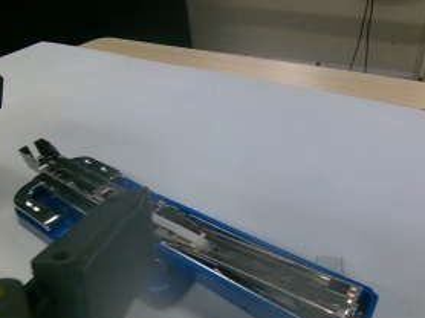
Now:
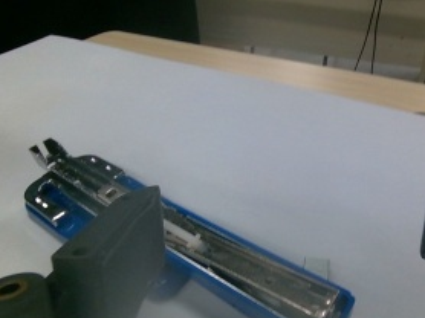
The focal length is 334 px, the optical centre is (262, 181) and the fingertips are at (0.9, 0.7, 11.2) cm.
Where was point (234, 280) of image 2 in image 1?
[245, 280]
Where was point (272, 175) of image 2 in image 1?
[275, 173]
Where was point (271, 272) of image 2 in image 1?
[285, 271]
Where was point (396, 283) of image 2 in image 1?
[414, 281]
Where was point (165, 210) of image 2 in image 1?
[166, 209]
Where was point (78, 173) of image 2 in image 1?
[72, 174]
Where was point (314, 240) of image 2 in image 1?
[324, 238]
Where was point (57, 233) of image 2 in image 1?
[48, 237]
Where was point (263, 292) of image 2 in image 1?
[278, 292]
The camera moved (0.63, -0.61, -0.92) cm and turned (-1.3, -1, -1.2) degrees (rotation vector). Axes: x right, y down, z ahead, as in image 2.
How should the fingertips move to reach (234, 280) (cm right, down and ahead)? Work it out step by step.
Match in image 1: (245, 280)
Lens distortion: small
Without the rotation = (245, 280) rotated by (1.3, 1, 1.2) degrees = (249, 271)
Disparity in x = 249 − 234 = 15 px
Pixels from centre = 249 − 262 = -13 px
Depth = (focal length × move right − pixels from centre × move ahead) ÷ disparity = (334 × 0.63 − (-13) × (-0.92)) ÷ 15 = (210.42 − 11.96) ÷ 15 = 198.46 ÷ 15 = 13.2 cm
Right of the camera = (x − centre x) × depth ÷ focal length = (234 − 262) × 13.2 ÷ 334 = -1.1 cm
Down from the camera = (y − centre y) × depth ÷ focal length = (280 − 181) × 13.2 ÷ 334 = 3.9 cm
From the fingertips = (right, down, depth) − fingertips = (-1.1, 3.9, 13.2) − (0.9, 0.7, 11.2) = (-2.0, 3.2, 2.0) cm
Would closing now pinch that exact spot? no
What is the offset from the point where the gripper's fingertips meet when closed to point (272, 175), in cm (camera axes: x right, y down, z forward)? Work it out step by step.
Match in image 1: (275, 173)
Lens distortion: small
Without the rotation = (275, 173) rotated by (1.3, 1, 1.2) degrees = (281, 166)
Disparity in x = 281 − 272 = 9 px, too small to triangulate
Depth ≈ 23.5 cm
Right of the camera = (x − centre x) × depth ÷ focal length = (272 − 262) × 23.5 ÷ 334 = 0.7 cm
Down from the camera = (y − centre y) × depth ÷ focal length = (175 − 181) × 23.5 ÷ 334 = -0.4 cm
From the fingertips = (right, down, depth) − fingertips = (0.7, -0.4, 23.5) − (0.9, 0.7, 11.2) = (-0.2, -1.1, 12.3) cm
Would closing now pinch that exact spot? no
